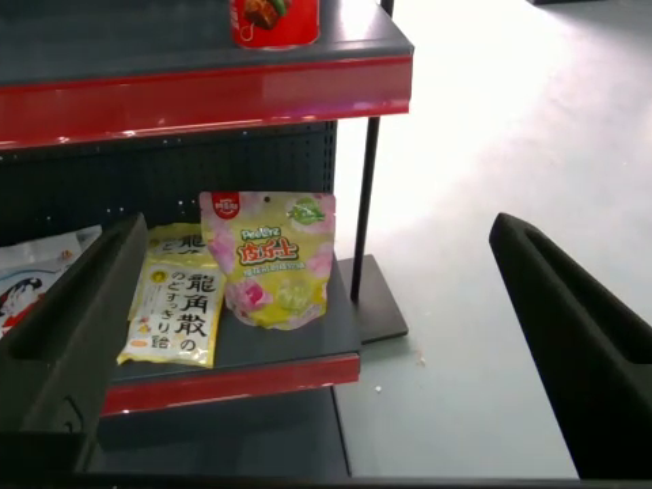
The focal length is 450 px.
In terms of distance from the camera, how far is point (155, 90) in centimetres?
28.8

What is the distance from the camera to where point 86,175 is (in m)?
0.68

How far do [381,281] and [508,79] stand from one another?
4.616 feet

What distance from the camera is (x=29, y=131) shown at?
0.920 ft

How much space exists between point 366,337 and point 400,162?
2.600 feet

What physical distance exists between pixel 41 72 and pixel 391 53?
239mm

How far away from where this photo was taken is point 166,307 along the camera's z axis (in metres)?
0.64

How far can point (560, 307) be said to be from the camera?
99mm

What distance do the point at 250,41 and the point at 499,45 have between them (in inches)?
96.68

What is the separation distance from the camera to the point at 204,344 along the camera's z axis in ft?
2.00

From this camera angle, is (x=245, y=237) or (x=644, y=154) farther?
(x=644, y=154)

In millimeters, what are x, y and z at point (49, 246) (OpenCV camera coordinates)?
(-436, 3, 663)

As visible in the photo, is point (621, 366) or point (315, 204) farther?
point (315, 204)

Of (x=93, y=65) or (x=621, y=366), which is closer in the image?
(x=621, y=366)

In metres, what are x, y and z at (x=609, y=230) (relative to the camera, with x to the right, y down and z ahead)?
(0.953, -0.048, 1.606)

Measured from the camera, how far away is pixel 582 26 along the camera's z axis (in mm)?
2600

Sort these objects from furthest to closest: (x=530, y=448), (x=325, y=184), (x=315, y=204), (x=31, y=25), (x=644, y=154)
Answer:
1. (x=644, y=154)
2. (x=530, y=448)
3. (x=325, y=184)
4. (x=315, y=204)
5. (x=31, y=25)

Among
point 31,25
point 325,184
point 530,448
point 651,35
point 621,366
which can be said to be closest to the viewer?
point 621,366

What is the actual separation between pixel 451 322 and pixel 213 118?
113.2cm

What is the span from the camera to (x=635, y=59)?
239.8cm

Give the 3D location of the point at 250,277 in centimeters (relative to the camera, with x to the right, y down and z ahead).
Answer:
(-10.3, 4.5, 59.5)

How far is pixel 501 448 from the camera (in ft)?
3.56

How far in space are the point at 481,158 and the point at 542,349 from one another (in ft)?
5.97
